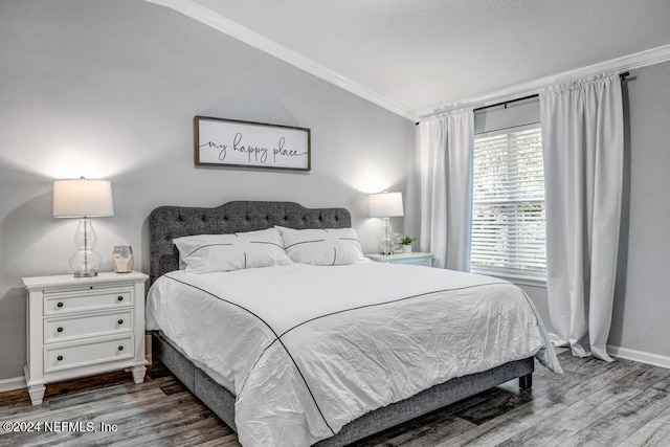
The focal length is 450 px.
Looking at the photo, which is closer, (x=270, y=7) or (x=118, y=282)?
(x=118, y=282)

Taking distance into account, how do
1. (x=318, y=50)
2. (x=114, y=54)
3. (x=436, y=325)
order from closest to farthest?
(x=436, y=325) < (x=114, y=54) < (x=318, y=50)

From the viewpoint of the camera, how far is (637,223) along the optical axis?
11.6 ft

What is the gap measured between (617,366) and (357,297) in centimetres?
241

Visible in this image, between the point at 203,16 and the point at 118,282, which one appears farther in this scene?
the point at 203,16

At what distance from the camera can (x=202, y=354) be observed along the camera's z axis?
7.90 feet

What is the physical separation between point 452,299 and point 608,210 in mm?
1898

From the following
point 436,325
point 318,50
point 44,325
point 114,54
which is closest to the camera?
point 436,325

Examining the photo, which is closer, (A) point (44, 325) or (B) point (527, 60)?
(A) point (44, 325)

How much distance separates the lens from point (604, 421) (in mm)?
2498

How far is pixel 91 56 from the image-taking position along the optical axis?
130 inches

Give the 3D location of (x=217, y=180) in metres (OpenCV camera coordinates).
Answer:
(-1.02, -0.37, 3.92)

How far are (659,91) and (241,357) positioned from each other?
3.57 meters

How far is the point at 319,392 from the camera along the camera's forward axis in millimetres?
1801

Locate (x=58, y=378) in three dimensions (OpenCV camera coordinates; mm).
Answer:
(-1728, 967, 2816)

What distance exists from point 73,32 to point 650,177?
442 centimetres

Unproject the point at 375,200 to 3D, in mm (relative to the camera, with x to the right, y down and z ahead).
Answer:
(427, -244, 4785)

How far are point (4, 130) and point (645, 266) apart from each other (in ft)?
15.5

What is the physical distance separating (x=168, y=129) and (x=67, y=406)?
210cm

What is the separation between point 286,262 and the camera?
361 centimetres

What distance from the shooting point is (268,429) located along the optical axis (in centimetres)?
176

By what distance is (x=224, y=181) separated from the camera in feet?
13.0

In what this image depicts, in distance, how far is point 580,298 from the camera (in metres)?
3.71
